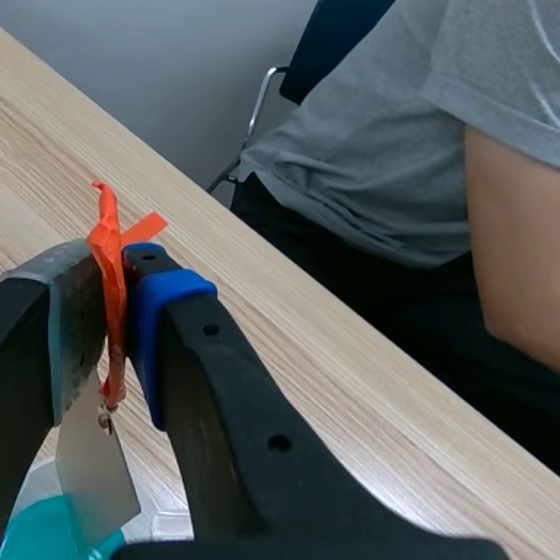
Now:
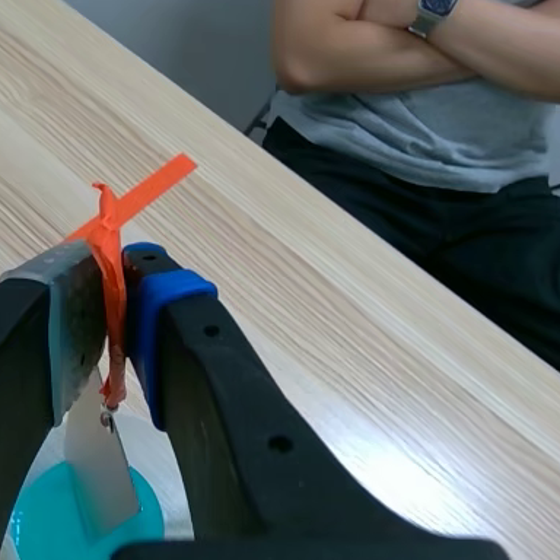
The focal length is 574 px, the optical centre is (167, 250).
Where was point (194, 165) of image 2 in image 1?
[165, 223]
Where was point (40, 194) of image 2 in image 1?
[20, 248]
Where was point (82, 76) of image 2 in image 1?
[62, 137]
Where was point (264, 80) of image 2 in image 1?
[232, 134]
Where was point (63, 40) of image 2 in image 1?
[46, 101]
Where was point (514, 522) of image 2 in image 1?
hidden
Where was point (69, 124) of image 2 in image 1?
[49, 182]
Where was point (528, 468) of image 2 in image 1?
[460, 509]
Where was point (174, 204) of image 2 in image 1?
hidden
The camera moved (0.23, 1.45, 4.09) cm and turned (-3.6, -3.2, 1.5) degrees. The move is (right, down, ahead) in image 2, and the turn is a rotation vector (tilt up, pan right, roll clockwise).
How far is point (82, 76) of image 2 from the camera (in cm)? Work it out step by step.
Match in image 1: (62, 137)
Lens distortion: small
With the camera's turn undone = (62, 137) rotated by (3.6, 3.2, -1.5) degrees = (90, 103)
Disparity in y = 103 - 76 = 27 px
Pixels from centre = 103 - 250 = -147 px
Depth = (focal length * move down - pixels from centre * move ahead) / disparity = (574 * 1.45 - (-147) * 4.09) / 27 = (832.3 - (-601.23)) / 27 = 1433.53 / 27 = 53.1 cm
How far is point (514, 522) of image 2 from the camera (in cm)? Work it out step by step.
Match in image 1: hidden, so can't triangulate
Depth: about 38.4 cm
